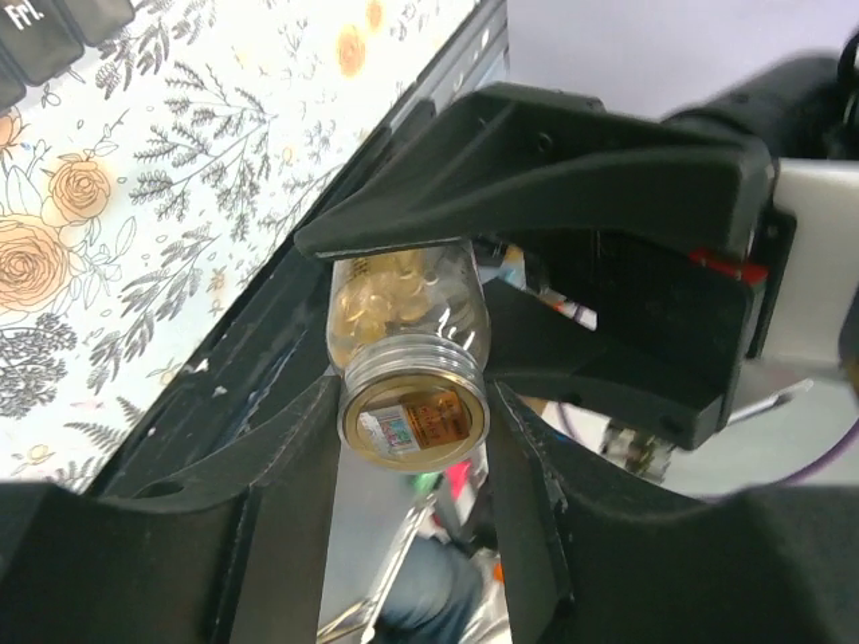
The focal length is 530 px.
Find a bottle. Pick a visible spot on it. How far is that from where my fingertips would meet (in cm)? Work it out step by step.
Where the fingertips would meet: at (414, 390), depth ≈ 14.9 cm
Bottle: at (407, 329), depth ≈ 14.2 cm
Forward = object depth - fingertip depth = 14.2 - 14.9 = -0.7 cm
Right of the fingertips ≈ -0.2 cm
Down from the fingertips ≈ -1.7 cm
Distance = sqrt(forward^2 + right^2 + down^2) = sqrt((-0.7)^2 + (-0.2)^2 + (-1.7)^2) = 1.8 cm
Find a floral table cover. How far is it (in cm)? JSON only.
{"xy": [163, 164], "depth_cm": 26.6}
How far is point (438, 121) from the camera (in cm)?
17.5
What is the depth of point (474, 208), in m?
0.142
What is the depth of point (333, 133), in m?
0.383
